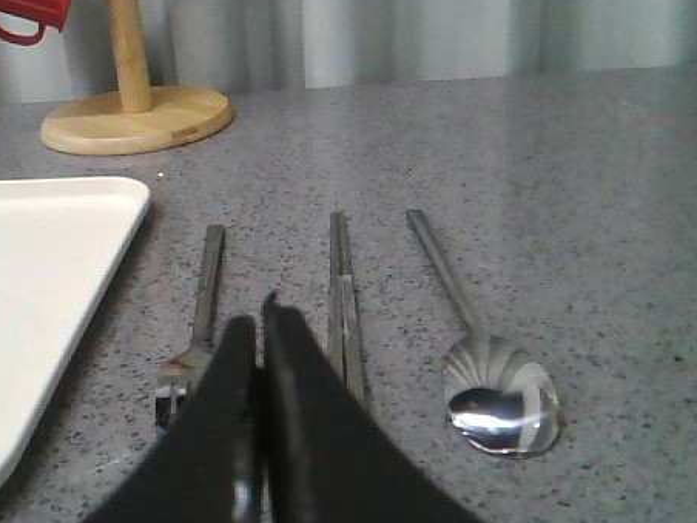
If the gripper moves left in the camera's view, relative to the spoon at (500,395) is it heading away from it or toward it?

Away from it

After a quarter turn to the right, which edge would the spoon at (500,395) be closer to, the bottom or top?

Bottom

Would the fork handle at (202,332) appear on the right or left if this photo were shown mirrored?

Right

